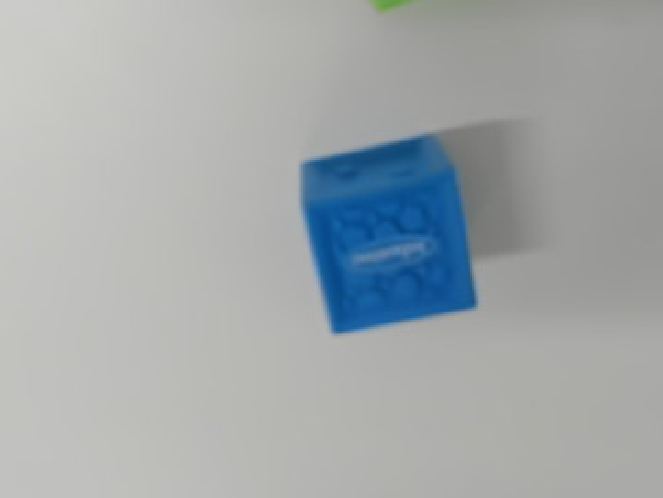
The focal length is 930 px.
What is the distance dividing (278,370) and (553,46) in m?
0.170

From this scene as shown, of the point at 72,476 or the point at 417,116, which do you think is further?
the point at 72,476

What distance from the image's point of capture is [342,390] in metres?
0.401

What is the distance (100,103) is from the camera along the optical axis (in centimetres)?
35.7

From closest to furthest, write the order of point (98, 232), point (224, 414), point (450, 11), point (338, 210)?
point (338, 210), point (450, 11), point (98, 232), point (224, 414)

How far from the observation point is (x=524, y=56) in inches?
13.99

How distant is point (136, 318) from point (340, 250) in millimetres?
109

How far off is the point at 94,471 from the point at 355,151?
0.612ft

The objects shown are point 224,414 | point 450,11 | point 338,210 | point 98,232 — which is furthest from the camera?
point 224,414

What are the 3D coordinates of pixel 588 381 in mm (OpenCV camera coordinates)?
(109, 56, 402)

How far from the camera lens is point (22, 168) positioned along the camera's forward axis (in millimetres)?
365

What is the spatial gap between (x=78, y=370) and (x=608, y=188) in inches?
9.12

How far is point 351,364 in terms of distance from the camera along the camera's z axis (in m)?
0.397

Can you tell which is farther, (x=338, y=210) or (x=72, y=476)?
(x=72, y=476)

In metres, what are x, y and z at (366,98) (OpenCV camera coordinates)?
(0.013, -0.058, 0.359)

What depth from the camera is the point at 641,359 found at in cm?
39.9

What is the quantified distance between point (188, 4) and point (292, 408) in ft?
0.572

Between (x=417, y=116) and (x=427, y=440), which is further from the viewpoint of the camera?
(x=427, y=440)

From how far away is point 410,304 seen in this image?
334mm

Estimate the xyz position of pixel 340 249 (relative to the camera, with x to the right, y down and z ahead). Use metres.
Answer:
(0.003, 0.000, 0.327)

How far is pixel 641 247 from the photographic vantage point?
0.382 m

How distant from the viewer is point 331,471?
415mm

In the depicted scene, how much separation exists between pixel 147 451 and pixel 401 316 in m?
0.146
